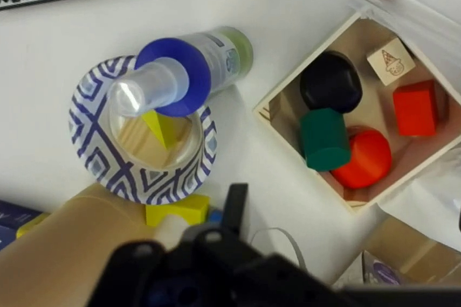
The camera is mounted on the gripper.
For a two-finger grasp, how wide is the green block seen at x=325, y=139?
Maybe 0.040 m.
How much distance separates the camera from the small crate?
I'd say 0.369 m.
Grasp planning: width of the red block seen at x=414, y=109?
My estimate is 0.036 m.
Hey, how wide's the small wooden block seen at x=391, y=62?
Looks like 0.032 m.
